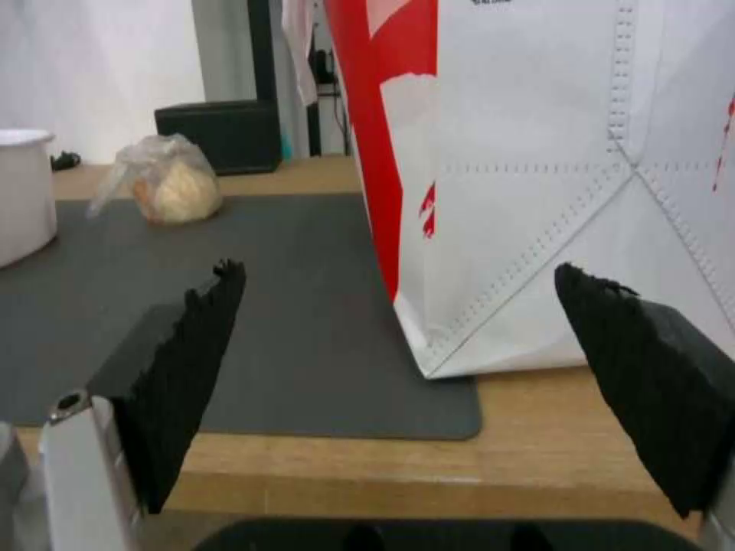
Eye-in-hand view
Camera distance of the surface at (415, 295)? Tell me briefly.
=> It's about 8.9 inches away.
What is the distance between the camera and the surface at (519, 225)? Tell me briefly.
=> It's about 7.9 inches away.
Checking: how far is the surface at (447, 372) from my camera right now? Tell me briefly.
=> Roughly 9.0 inches from the viewpoint.
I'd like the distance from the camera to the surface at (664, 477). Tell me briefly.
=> Around 3.2 inches.
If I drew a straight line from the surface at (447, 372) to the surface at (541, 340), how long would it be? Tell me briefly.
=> It's about 2.2 inches.
